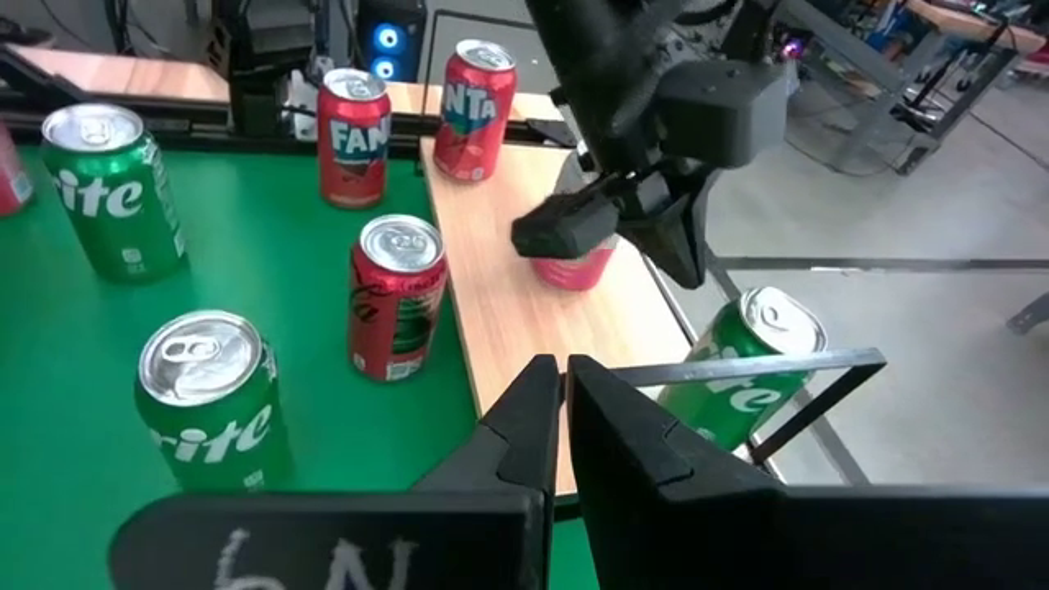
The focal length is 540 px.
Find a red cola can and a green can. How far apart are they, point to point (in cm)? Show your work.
Red cola can: at (399, 272), depth ≈ 33.4 cm
Green can: at (104, 161), depth ≈ 34.4 cm
Gap across the image ≈ 20.8 cm
Depth gap = 34.4 − 33.4 = 1.0 cm
Distance = √(gap across the image² + depth gap²) = √(20.8² + 1.0²) = 20.8 cm
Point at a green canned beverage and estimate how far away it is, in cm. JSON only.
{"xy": [205, 385], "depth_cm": 25.0}
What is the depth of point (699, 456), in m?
0.07
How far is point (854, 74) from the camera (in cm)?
308.5
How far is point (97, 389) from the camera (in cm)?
35.6
